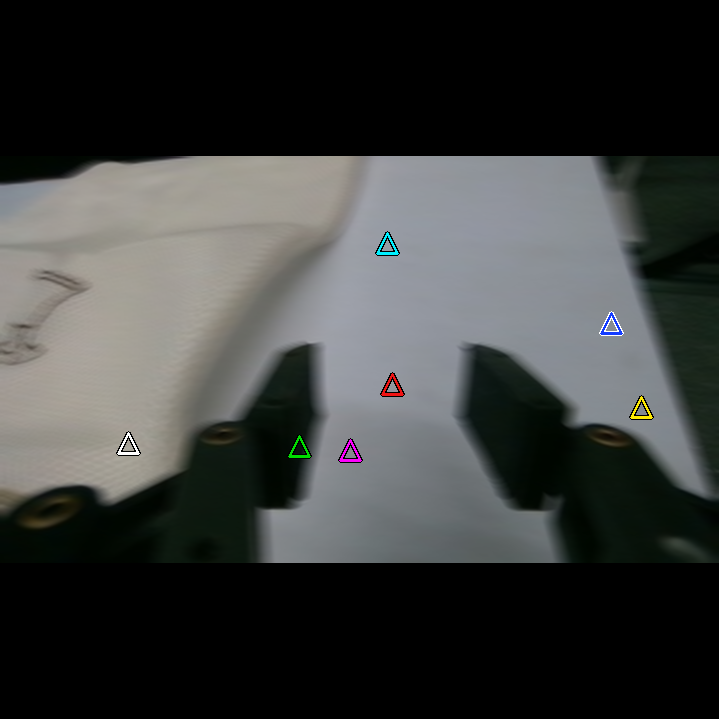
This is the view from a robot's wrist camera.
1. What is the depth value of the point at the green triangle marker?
The point at the green triangle marker sits 3.0 inches from the camera.
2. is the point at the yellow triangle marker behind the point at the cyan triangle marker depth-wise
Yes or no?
no
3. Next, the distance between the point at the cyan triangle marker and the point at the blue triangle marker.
The straight-line distance between the point at the cyan triangle marker and the point at the blue triangle marker is 5.7 inches.
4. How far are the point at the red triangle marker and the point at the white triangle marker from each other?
Straight-line distance, the point at the red triangle marker to the point at the white triangle marker: 5.1 inches.
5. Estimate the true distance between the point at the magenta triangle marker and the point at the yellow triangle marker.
Taking depth into account, the point at the magenta triangle marker and the point at the yellow triangle marker are 4.9 inches apart.
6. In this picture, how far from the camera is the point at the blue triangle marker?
The camera's distance to the point at the blue triangle marker comes out to 7.3 inches.
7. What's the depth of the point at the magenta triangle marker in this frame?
The camera's distance to the point at the magenta triangle marker comes out to 6.4 inches.
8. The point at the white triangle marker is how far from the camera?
Judging by eye, the point at the white triangle marker is 6.8 inches from the camera.
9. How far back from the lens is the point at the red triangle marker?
The depth of the point at the red triangle marker is 7.1 inches.
